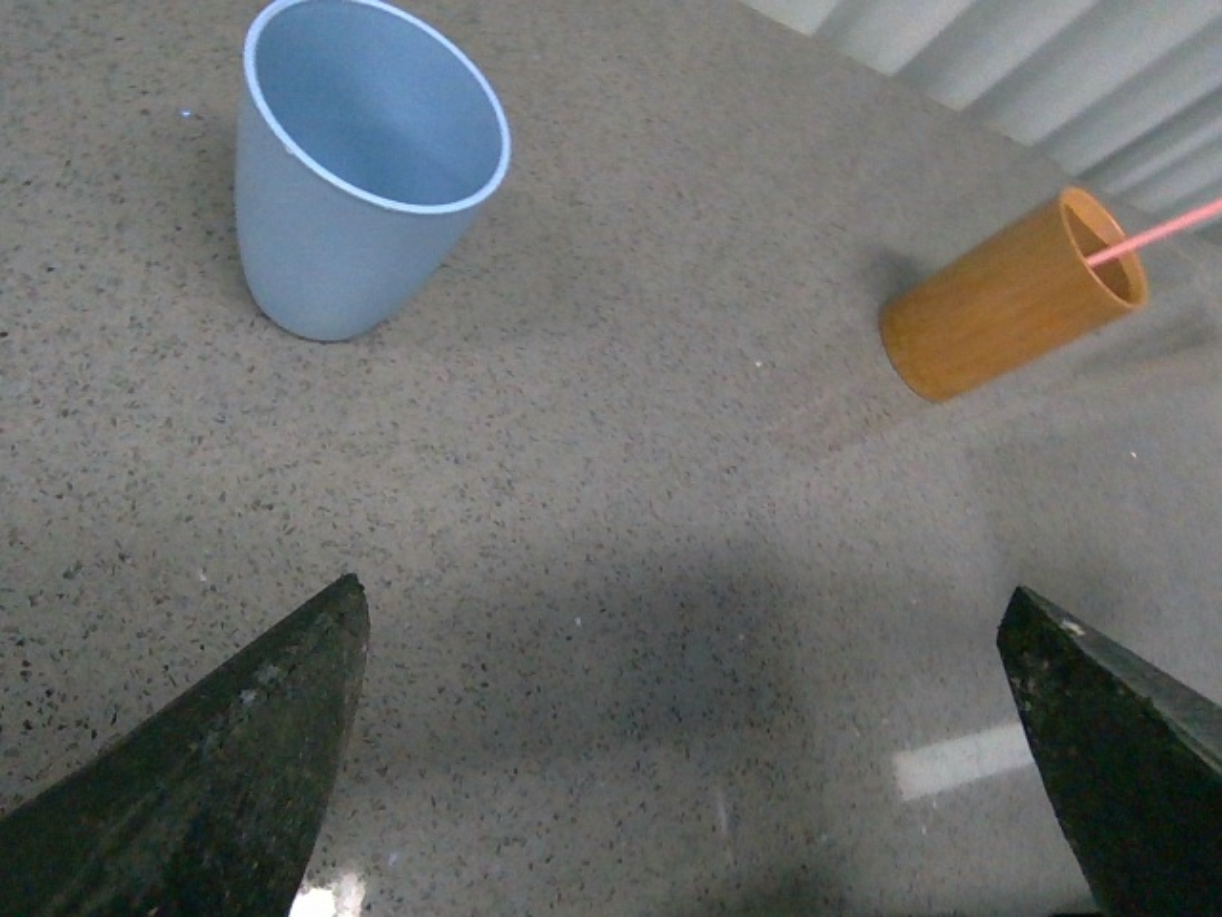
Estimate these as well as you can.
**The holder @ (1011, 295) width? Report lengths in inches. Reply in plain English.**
Side to side, the width of the holder @ (1011, 295) is about 2.9 inches.

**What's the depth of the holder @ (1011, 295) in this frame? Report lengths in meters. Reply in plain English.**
The holder @ (1011, 295) is at a depth of 0.429 meters.

